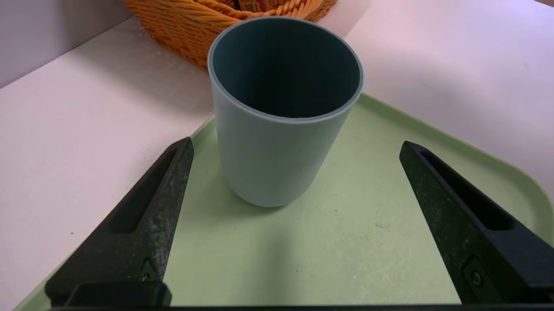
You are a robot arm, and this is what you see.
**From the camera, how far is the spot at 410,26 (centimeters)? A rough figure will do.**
roughly 36cm

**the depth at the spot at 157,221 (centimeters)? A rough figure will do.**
roughly 8cm

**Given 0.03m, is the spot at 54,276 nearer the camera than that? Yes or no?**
no

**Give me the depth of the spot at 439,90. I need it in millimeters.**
roughly 295mm

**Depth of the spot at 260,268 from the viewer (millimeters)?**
roughly 178mm

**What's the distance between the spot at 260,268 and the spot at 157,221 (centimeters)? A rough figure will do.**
roughly 11cm

